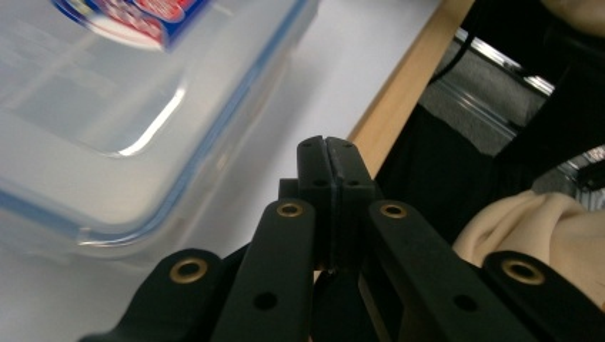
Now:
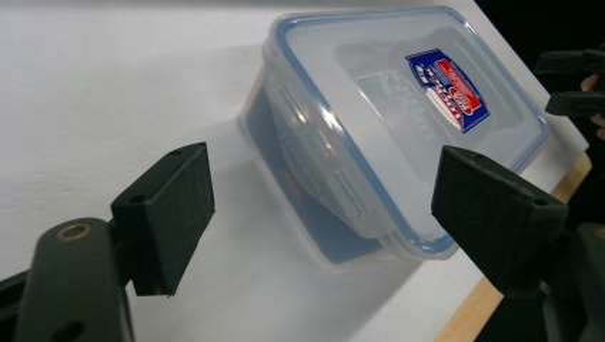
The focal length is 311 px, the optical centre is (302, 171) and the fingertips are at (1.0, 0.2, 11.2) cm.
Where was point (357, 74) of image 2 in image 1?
out of view
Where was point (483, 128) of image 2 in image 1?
[208, 27]
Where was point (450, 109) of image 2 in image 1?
[140, 29]
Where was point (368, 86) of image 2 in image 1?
out of view
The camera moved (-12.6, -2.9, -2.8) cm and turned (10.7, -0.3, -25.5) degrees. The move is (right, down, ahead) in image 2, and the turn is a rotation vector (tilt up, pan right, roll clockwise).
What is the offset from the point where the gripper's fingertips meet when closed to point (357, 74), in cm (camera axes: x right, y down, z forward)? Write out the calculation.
In image 1: out of view, so can't triangulate
Depth ≈ 14.5 cm
Right of the camera = (x - centre x) · depth / focal length = (357 - 302) · 14.5 / 311 = 2.6 cm
Down from the camera = (y - centre y) · depth / focal length = (74 - 171) · 14.5 / 311 = -4.5 cm
Offset = (right, down, depth) - fingertips = (2.6, -4.5, 14.5) - (1.0, 0.2, 11.2) = (1.6, -4.7, 3.3) cm
Would closing now pinch that exact spot? no
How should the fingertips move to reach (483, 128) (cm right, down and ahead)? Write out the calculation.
In image 1: (208, 27)
Lens distortion: small
Corrected for the turn = (208, 27) rotated by (-10.7, 0.3, 25.5) degrees = (270, 68)
Shift in x = 270 - 483 = -213 px
Pixels from centre = 270 - 302 = -32 px
Depth = (focal length · move right - pixels from centre · move ahead) / shift = (311 · (-12.6) - (-32) · (-2.8)) / (-213) = (-3918.6 - 89.6) / (-213) = -4008.2 / (-213) = 18.8 cm
Right of the camera = (x - centre x) · depth / focal length = (483 - 302) · 18.8 / 311 = 10.9 cm
Down from the camera = (y - centre y) · depth / focal length = (128 - 171) · 18.8 / 311 = -2.6 cm
Offset = (right, down, depth) - fingertips = (10.9, -2.6, 18.8) - (1.0, 0.2, 11.2) = (9.9, -2.8, 7.6) cm
Would closing now pinch that exact spot? no
